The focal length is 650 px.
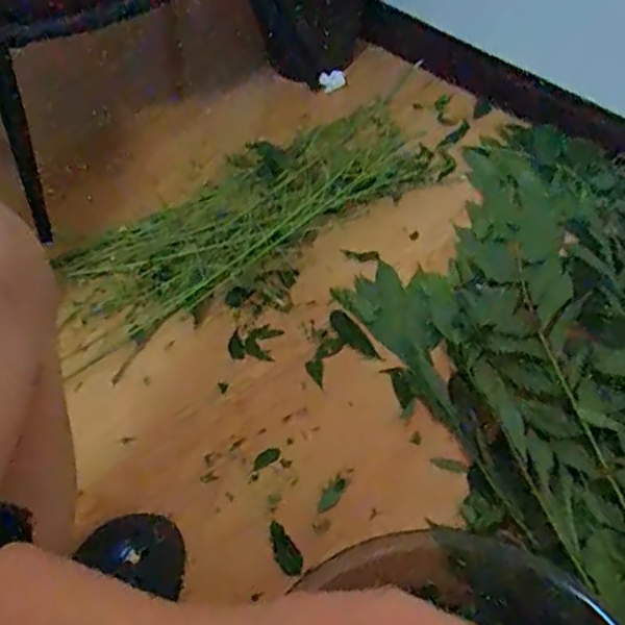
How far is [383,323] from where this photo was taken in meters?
0.880

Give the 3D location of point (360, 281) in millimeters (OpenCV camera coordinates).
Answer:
(69, -44, 918)

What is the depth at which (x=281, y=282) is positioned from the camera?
90.9 cm

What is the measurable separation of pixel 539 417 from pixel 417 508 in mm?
181

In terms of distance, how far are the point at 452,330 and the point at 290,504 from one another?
30.7cm

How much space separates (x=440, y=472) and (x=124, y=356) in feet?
1.419

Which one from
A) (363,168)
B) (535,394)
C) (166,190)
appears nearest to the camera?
(535,394)

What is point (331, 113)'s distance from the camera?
115.4cm

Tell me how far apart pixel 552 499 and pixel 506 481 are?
0.167ft

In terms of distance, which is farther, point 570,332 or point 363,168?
point 363,168

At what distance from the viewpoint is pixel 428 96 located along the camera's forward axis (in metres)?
1.111

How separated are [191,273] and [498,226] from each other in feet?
1.492

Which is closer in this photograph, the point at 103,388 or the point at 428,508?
the point at 428,508

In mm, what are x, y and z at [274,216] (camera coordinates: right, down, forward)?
(-55, -140, 938)

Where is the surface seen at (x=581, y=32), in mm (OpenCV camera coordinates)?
(450, -468, 1080)

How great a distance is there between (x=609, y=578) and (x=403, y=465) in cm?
23.9

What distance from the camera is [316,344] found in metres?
0.869

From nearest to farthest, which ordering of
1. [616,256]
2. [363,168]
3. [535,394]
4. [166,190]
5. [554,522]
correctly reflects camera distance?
[554,522], [535,394], [616,256], [363,168], [166,190]

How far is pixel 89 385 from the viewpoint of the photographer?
836mm

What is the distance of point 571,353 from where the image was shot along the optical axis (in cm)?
80.1

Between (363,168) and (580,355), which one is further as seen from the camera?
(363,168)

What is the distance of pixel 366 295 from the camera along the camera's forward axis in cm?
90.3

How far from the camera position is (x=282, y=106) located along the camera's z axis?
1.119 metres
